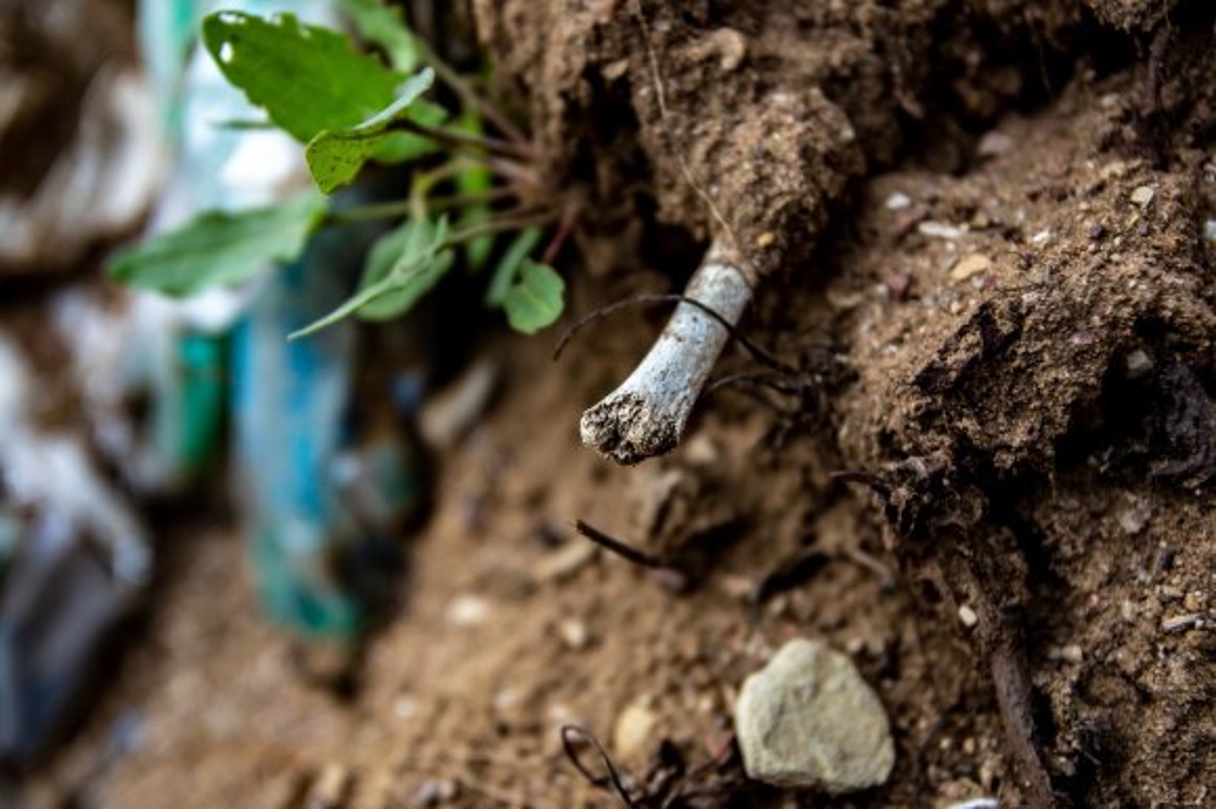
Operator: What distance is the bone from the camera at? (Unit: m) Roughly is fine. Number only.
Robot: 0.33
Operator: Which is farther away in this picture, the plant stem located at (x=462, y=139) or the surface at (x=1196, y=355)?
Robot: plant stem located at (x=462, y=139)
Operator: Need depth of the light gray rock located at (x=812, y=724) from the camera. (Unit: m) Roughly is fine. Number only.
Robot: 0.36
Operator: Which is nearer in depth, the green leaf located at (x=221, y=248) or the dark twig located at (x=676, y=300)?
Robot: dark twig
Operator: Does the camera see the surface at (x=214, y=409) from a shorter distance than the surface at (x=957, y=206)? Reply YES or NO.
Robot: NO
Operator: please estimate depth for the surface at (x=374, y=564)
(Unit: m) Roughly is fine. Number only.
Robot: 0.50
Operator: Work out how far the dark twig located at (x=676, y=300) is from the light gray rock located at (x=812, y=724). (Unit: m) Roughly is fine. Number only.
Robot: 0.09
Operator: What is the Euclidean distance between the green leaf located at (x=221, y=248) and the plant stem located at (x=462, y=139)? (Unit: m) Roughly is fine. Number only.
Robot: 0.08
